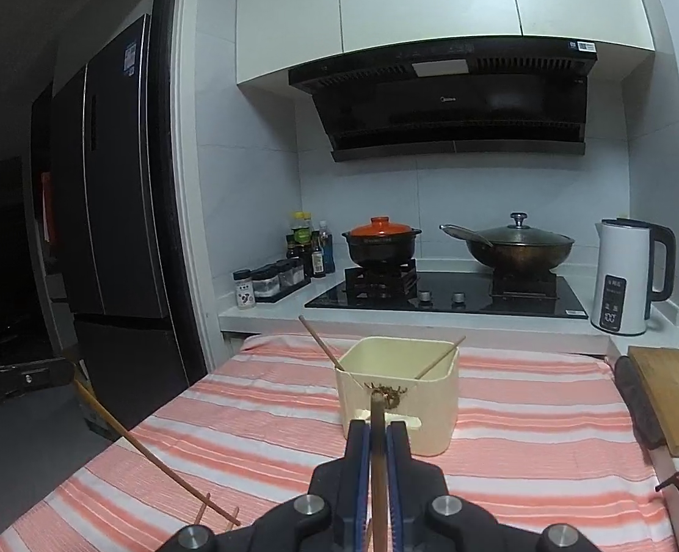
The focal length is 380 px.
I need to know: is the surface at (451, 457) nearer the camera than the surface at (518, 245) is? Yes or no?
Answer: yes
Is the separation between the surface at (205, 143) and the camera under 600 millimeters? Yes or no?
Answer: no
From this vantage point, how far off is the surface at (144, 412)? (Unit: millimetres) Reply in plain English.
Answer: The depth at the surface at (144, 412) is 1319 millimeters.
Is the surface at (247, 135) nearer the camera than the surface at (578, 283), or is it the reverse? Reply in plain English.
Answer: Of the surface at (247, 135) and the surface at (578, 283), the camera is closer to the surface at (578, 283).
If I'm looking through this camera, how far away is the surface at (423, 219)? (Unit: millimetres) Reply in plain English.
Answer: Relative to the camera, the surface at (423, 219) sits at a depth of 1364 millimeters.
